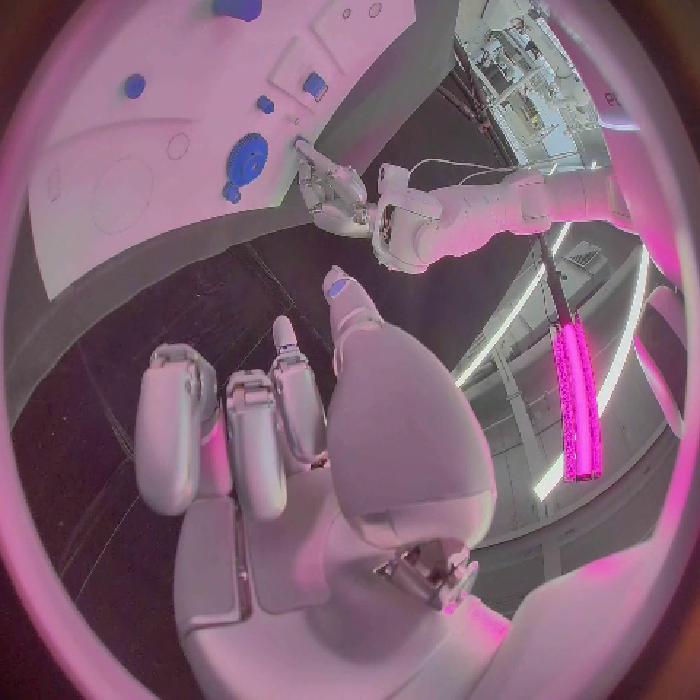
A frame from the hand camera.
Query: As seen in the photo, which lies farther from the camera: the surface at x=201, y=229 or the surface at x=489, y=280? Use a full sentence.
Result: Of the surface at x=201, y=229 and the surface at x=489, y=280, the one sitting further away is the surface at x=489, y=280.
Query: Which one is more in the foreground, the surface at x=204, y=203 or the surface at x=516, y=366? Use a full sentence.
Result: In this photo, of the surface at x=204, y=203 and the surface at x=516, y=366, the one closer to the camera is the surface at x=204, y=203.
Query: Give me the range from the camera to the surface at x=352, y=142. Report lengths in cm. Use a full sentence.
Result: In this image, the depth of the surface at x=352, y=142 is roughly 38.7 centimeters.
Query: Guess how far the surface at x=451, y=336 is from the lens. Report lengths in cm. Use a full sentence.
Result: The distance between the lens and the surface at x=451, y=336 is 120.7 centimeters.
